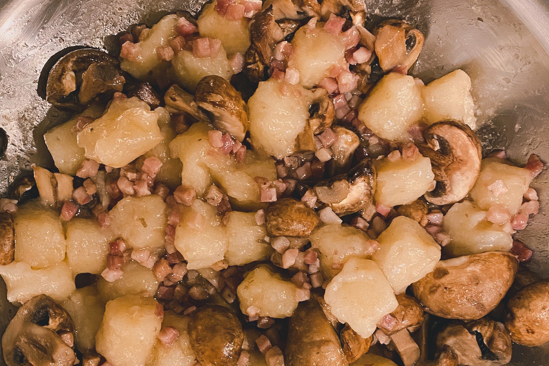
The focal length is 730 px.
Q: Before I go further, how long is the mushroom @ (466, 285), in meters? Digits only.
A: 0.043
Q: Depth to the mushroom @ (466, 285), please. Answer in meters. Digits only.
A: 0.305
